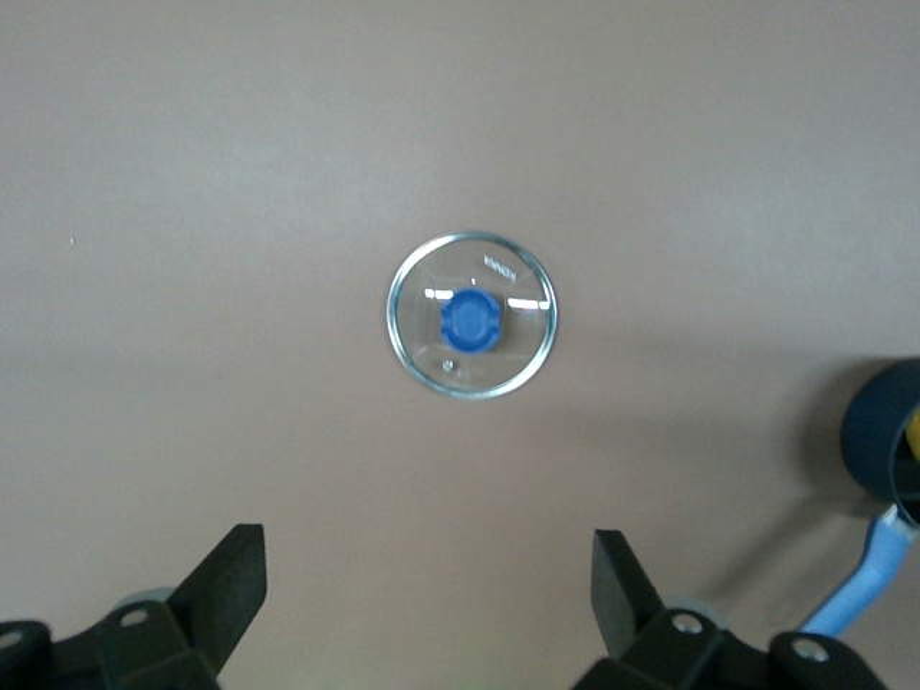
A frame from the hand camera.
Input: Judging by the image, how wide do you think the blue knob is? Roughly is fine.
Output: 0.05 metres
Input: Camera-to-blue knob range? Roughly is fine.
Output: 0.49 metres
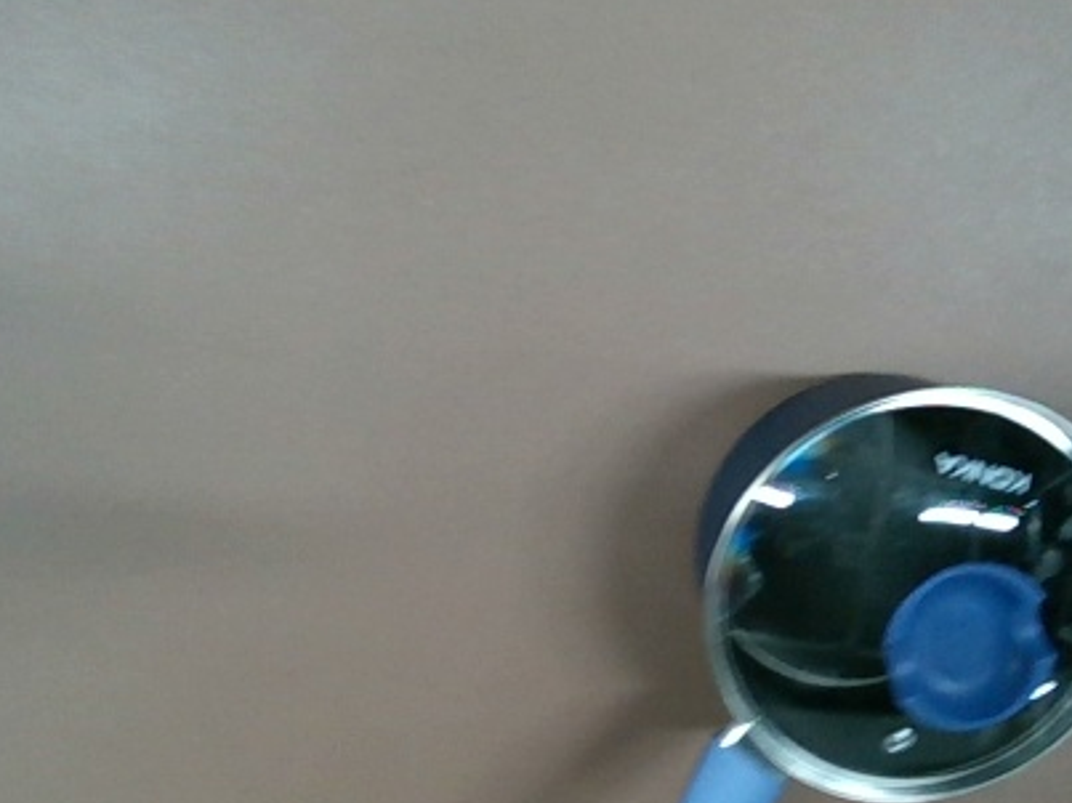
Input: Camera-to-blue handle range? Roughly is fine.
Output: 0.43 metres
